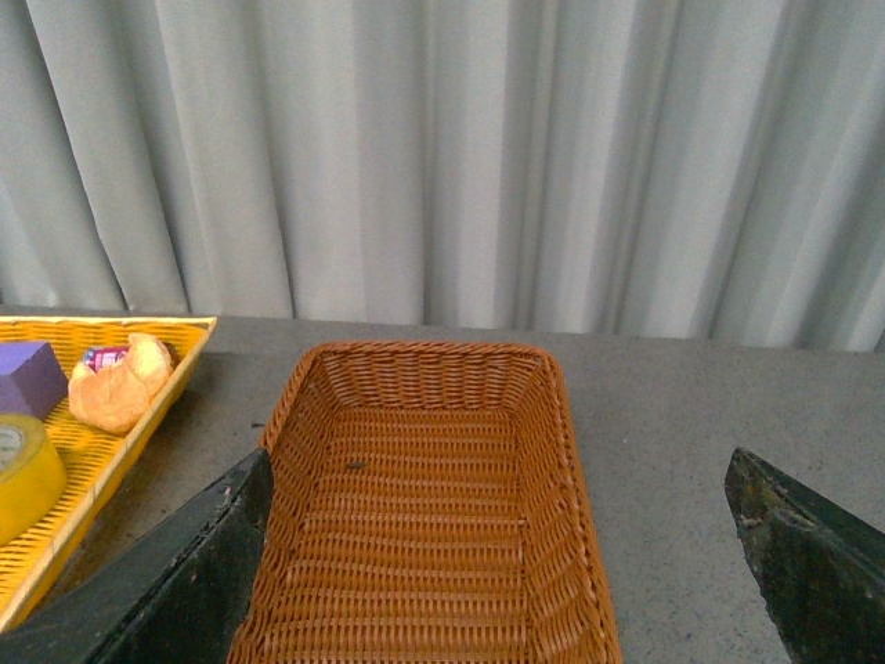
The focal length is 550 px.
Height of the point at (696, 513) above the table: 0 cm
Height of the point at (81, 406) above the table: 4 cm
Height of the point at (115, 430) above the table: 2 cm
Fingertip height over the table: 28 cm
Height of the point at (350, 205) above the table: 16 cm
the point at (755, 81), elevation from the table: 30 cm
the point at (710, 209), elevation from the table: 17 cm
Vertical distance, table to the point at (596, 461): 0 cm
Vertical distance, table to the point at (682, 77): 30 cm
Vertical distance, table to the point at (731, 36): 34 cm
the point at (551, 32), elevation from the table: 34 cm
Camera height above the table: 34 cm
